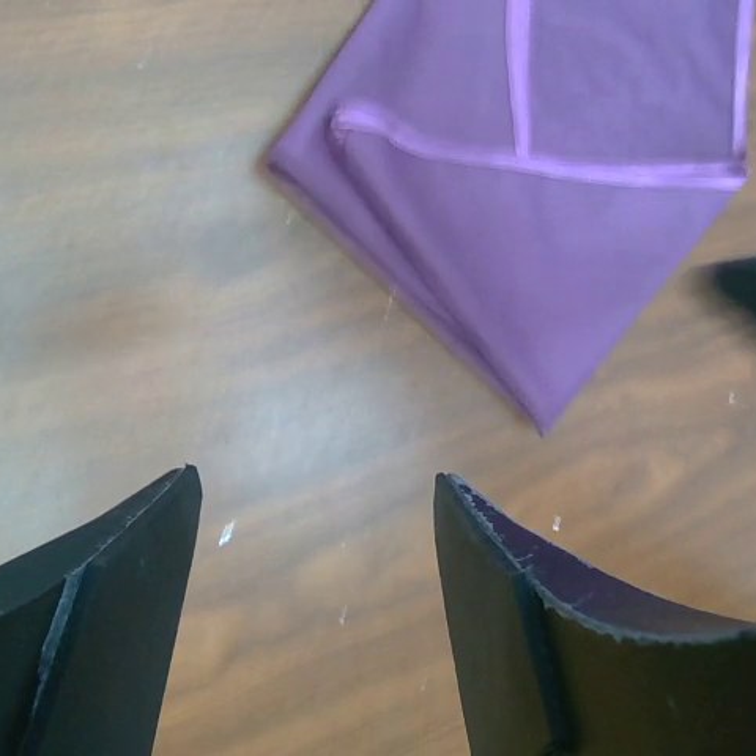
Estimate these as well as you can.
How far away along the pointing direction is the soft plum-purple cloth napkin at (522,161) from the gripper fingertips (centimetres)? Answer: About 24.3 cm.
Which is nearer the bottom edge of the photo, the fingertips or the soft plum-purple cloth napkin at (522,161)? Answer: The fingertips.
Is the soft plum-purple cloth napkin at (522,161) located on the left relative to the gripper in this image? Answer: No
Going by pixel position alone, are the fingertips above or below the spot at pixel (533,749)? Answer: Above.
